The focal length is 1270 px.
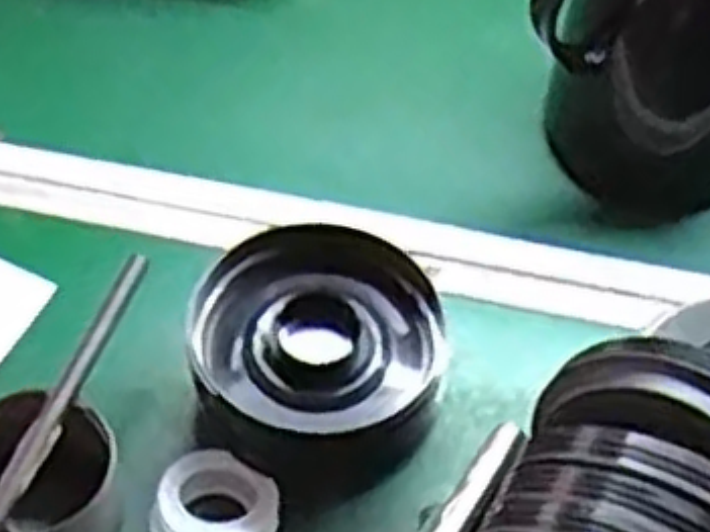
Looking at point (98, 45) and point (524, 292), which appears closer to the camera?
point (524, 292)

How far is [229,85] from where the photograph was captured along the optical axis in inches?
32.51

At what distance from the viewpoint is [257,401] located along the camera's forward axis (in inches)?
24.44

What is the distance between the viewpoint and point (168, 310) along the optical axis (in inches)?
26.38

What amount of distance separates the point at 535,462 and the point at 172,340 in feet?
0.715

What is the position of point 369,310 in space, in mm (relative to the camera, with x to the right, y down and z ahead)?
(7, 22, 622)

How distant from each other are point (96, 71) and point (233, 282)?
9.56 inches

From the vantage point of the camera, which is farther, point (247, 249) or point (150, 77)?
point (150, 77)

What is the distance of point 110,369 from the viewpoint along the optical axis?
2.086ft

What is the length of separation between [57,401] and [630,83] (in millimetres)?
346

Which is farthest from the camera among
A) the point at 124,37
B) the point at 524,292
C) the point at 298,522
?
the point at 124,37

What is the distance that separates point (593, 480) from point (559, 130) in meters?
0.269

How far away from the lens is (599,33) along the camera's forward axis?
674mm

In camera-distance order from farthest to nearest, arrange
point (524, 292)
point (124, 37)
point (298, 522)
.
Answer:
point (124, 37), point (524, 292), point (298, 522)

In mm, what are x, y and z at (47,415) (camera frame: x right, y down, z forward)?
(-139, 68, 567)

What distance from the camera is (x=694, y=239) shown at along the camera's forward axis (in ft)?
2.475

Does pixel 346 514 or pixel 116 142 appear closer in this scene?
pixel 346 514

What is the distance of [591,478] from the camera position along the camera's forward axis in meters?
0.515

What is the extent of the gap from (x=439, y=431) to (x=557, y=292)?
13.0 cm

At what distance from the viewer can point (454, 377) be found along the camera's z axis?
0.653 m

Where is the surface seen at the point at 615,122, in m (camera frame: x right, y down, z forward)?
(0.143, -0.078, 0.708)

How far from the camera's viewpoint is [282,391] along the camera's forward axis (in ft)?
2.029

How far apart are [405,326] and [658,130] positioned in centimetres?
19.4
